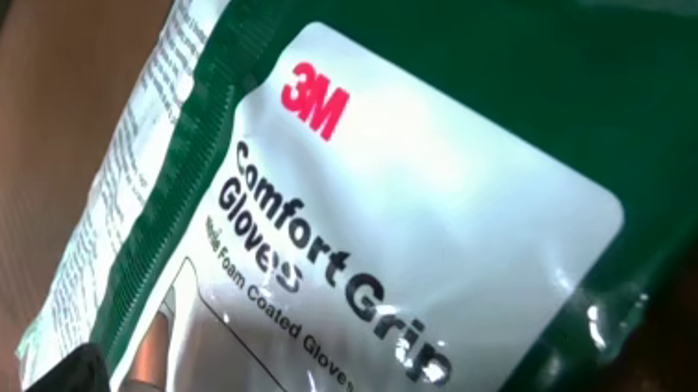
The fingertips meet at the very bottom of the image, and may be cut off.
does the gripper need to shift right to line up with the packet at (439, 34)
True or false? true
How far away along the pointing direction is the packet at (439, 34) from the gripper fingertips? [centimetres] around 1.2 cm
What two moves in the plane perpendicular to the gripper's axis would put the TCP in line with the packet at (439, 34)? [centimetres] 2.4 cm to the right, then 5.3 cm up
